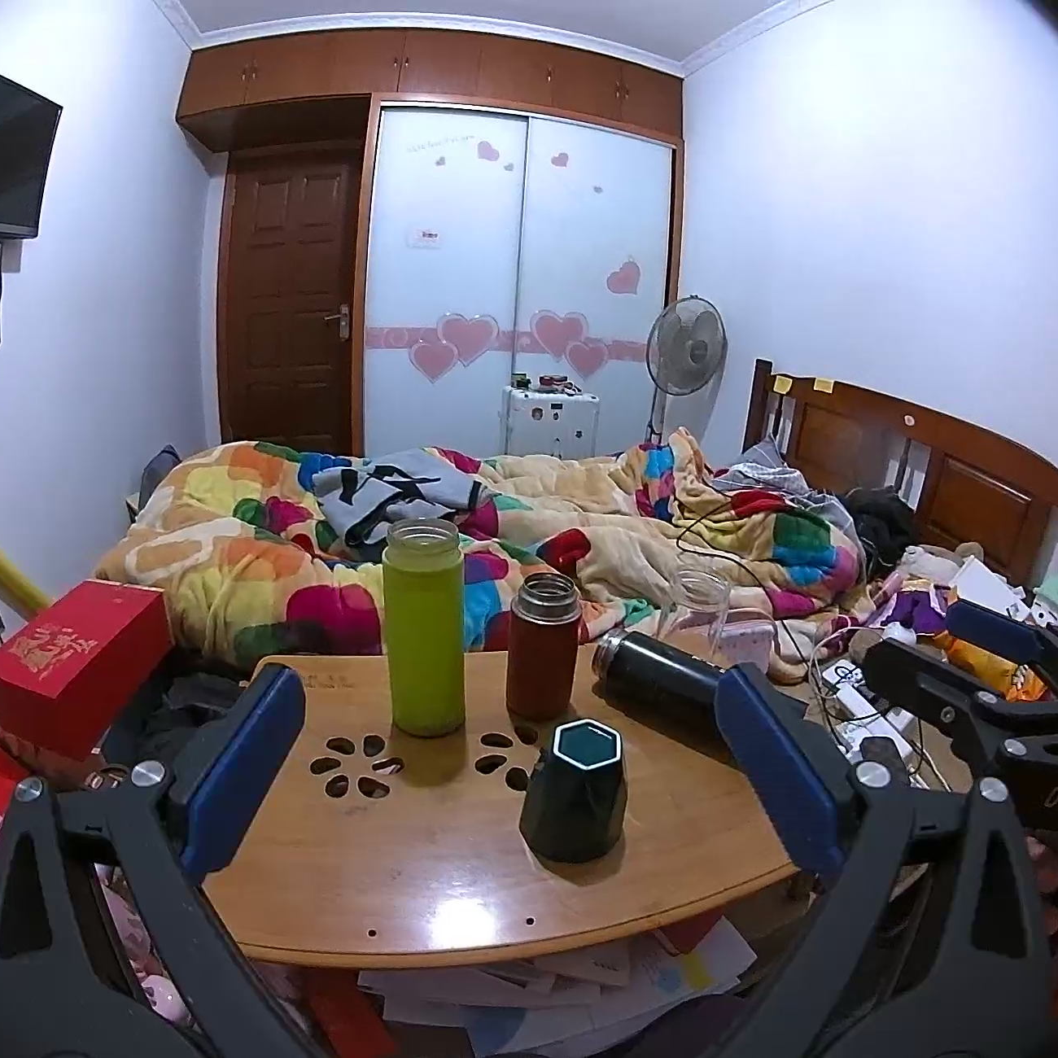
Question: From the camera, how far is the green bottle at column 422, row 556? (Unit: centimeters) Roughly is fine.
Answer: approx. 35 cm

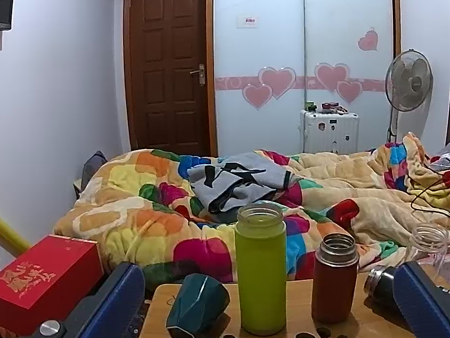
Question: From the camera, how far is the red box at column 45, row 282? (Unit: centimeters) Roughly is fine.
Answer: approx. 42 cm

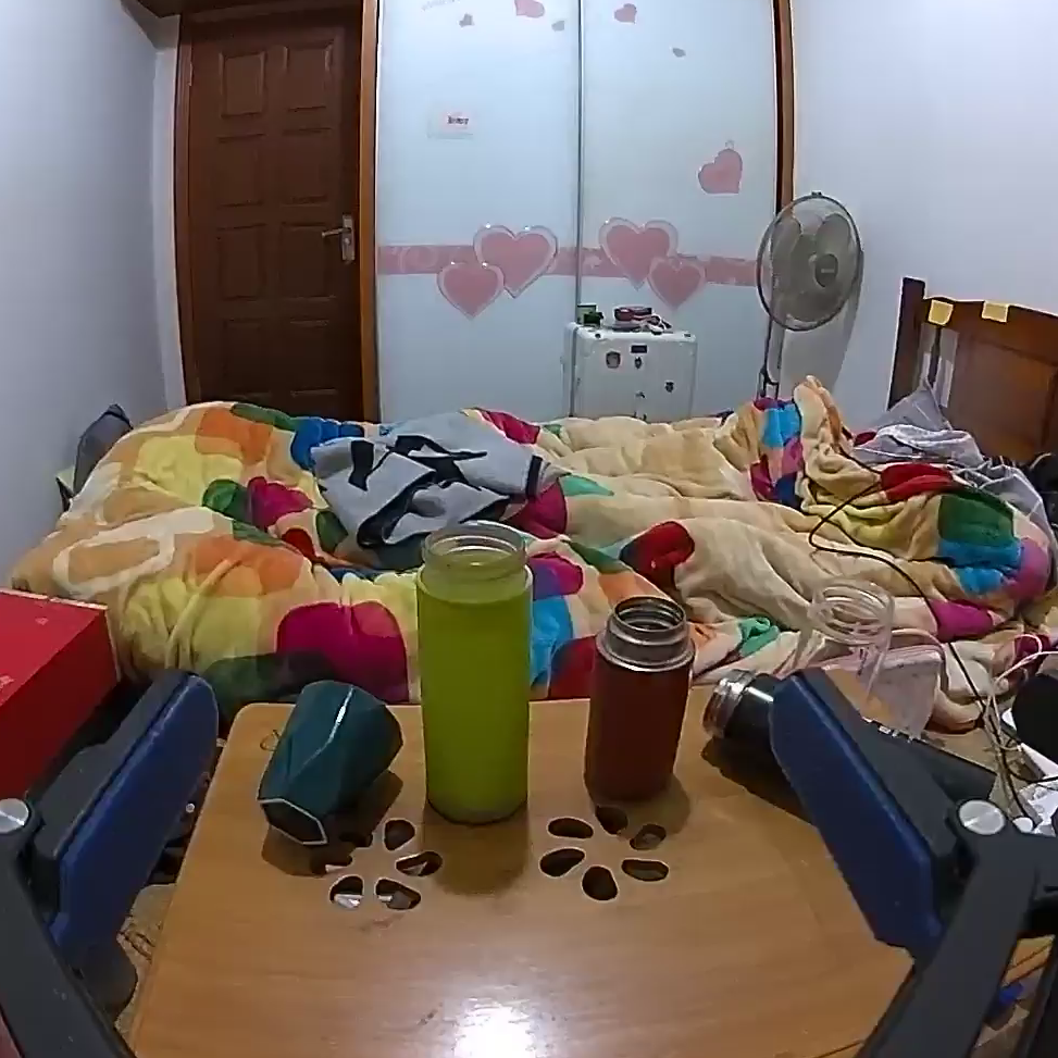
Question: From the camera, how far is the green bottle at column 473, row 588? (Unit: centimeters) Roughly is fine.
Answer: approx. 33 cm

